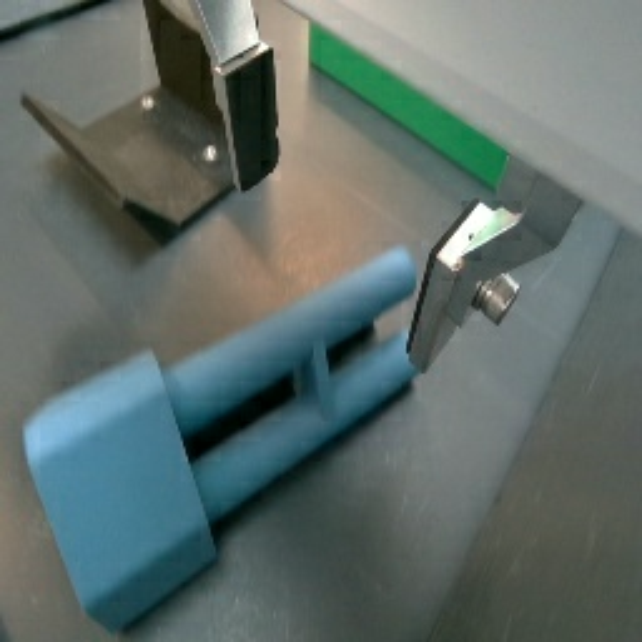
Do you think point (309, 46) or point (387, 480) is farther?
point (309, 46)

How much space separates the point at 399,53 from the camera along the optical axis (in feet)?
0.232

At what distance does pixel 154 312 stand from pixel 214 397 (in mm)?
97

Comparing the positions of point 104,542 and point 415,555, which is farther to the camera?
point 415,555

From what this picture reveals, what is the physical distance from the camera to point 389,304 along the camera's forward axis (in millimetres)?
171

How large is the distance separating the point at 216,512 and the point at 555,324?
0.192m

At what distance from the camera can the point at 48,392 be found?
0.626 feet

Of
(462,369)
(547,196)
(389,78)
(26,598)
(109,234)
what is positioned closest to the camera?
(547,196)

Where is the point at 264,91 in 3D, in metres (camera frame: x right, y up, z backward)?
(-0.021, 0.074, -0.167)

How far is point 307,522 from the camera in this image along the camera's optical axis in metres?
0.163

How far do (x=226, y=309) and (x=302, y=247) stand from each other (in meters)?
0.056

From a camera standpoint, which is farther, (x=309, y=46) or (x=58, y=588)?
(x=309, y=46)

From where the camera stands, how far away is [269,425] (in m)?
0.162

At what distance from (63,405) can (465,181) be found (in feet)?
0.854

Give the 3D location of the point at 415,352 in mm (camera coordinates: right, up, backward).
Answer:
(36, -8, -137)

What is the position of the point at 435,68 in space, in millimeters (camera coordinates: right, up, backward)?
(21, 33, -67)

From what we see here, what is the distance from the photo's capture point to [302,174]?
10.93 inches

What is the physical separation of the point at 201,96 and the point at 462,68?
267 millimetres

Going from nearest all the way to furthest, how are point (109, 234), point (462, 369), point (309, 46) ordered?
point (462, 369) < point (109, 234) < point (309, 46)

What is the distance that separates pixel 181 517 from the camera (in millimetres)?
129

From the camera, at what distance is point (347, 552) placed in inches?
6.22

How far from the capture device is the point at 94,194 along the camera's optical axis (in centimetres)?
26.4
